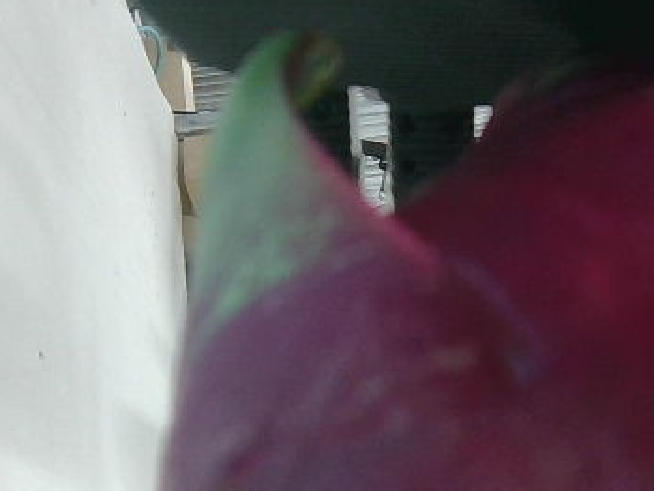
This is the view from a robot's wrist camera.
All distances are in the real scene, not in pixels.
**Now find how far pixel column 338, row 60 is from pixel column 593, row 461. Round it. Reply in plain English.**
Going straight from pixel column 593, row 461 to pixel column 338, row 60 covers 6 cm.

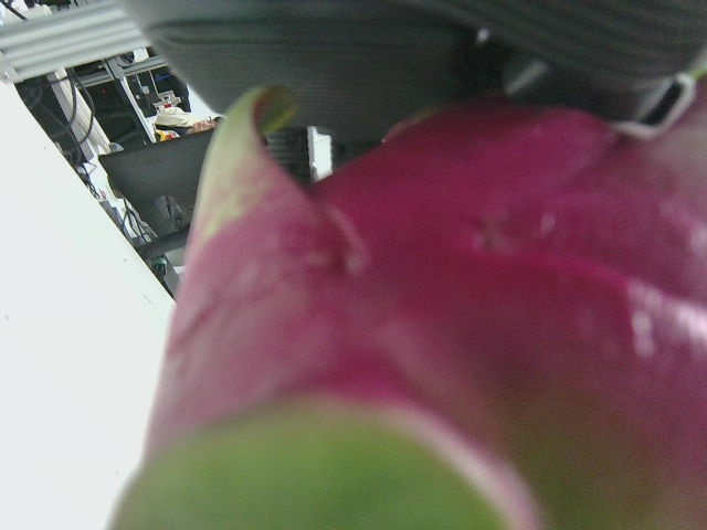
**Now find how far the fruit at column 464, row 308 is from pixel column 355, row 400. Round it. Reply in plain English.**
Going straight from pixel column 355, row 400 to the fruit at column 464, row 308 covers 2 cm.

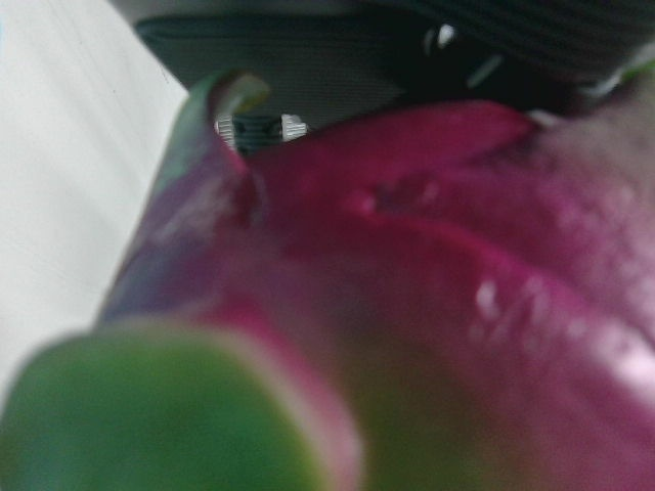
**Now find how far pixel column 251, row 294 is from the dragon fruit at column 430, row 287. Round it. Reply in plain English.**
Going straight from the dragon fruit at column 430, row 287 to pixel column 251, row 294 covers 3 cm.

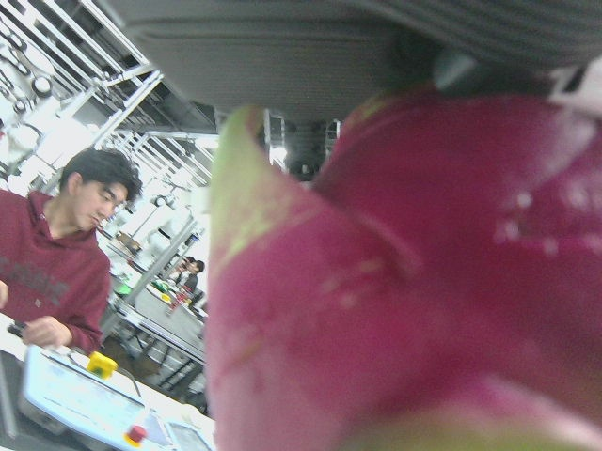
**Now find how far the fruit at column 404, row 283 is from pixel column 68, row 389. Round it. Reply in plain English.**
Going straight from pixel column 68, row 389 to the fruit at column 404, row 283 covers 77 cm.

